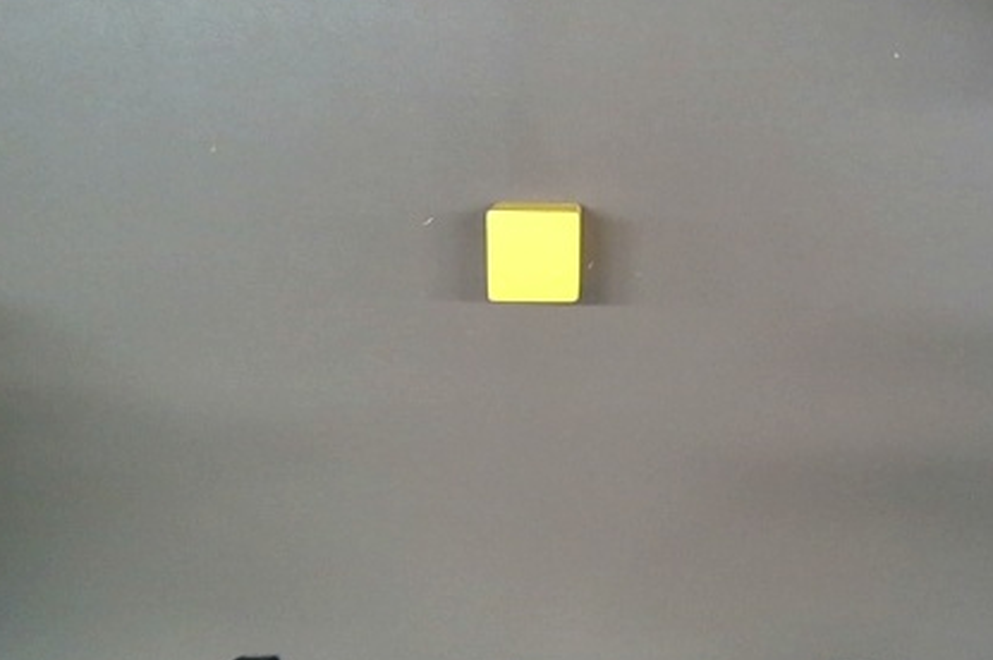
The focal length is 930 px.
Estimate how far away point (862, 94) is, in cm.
52.5
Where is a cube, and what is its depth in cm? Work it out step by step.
Location: (537, 254)
Edges: (484, 253), (585, 253)
Span in the image = 585 - 484 = 101 px
Real span ~ 5.4 cm
Distance = focal length * real span / span in the image = 930 * 5.4 / 101 = 49.7 cm
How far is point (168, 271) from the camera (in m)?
0.56
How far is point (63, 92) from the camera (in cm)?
53.1
